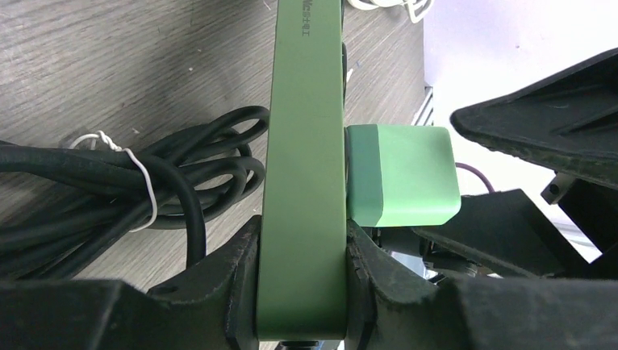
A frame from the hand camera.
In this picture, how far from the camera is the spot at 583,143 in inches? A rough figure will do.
I'd say 5 inches.

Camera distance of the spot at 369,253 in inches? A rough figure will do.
Maybe 4 inches.

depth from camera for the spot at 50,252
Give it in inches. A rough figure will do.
Somewhere near 5 inches.

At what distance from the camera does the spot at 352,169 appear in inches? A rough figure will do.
That's 6 inches.

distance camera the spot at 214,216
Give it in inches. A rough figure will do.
It's 7 inches away.

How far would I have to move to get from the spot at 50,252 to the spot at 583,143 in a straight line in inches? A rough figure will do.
Best guess: 7 inches.

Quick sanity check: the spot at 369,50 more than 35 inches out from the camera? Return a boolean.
false

